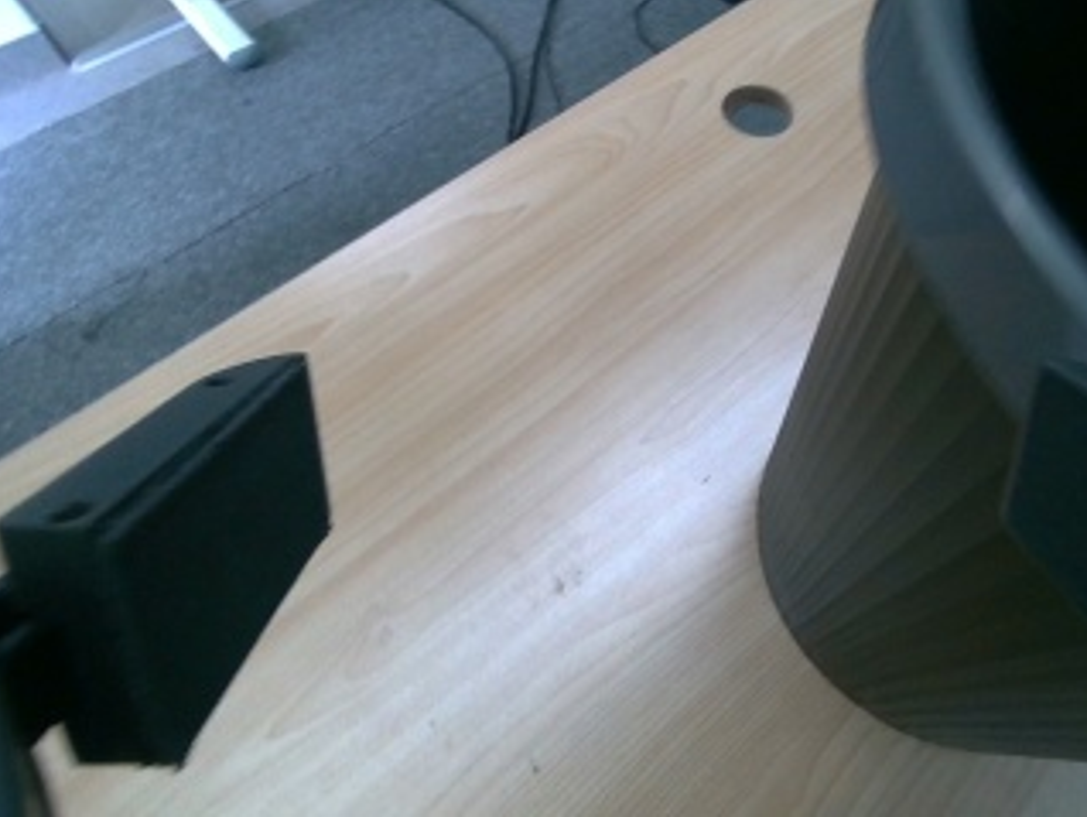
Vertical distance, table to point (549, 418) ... 0.00 meters
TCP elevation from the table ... 0.26 meters
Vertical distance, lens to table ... 0.36 meters
